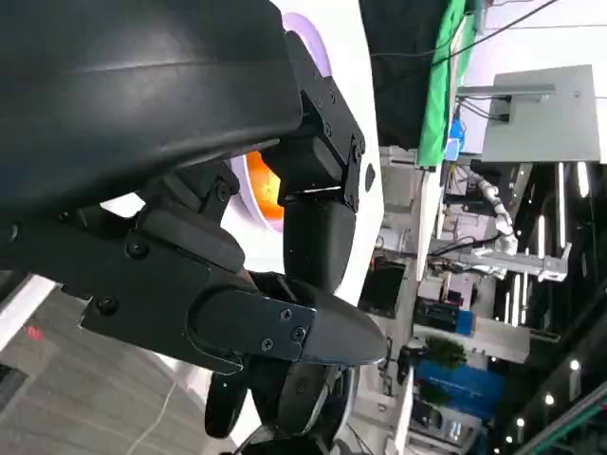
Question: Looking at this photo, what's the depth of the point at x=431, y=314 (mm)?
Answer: It's roughly 5454 millimetres from the lens.

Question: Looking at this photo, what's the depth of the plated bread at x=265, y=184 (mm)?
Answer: It's roughly 336 millimetres from the lens.

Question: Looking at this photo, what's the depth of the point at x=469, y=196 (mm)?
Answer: It's roughly 2625 millimetres from the lens.

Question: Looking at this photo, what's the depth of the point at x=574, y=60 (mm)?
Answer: It's roughly 1887 millimetres from the lens.

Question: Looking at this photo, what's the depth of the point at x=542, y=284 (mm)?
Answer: It's roughly 4904 millimetres from the lens.

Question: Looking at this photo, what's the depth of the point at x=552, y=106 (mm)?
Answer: It's roughly 1363 millimetres from the lens.

